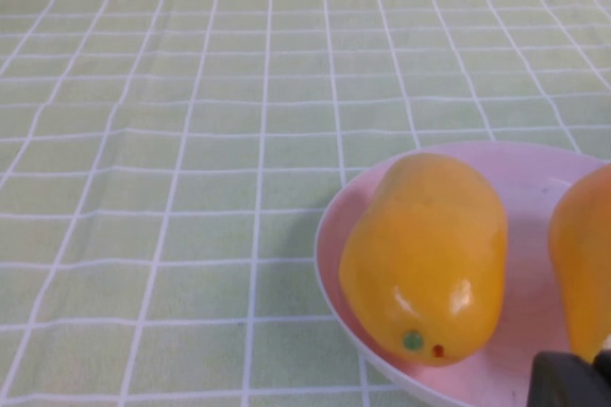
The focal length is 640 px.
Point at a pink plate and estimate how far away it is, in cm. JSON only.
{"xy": [482, 390], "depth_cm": 25.6}
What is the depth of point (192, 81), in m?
0.456
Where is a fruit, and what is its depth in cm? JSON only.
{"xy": [421, 275], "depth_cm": 22.7}
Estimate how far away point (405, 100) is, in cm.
43.7
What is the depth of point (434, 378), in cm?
25.9
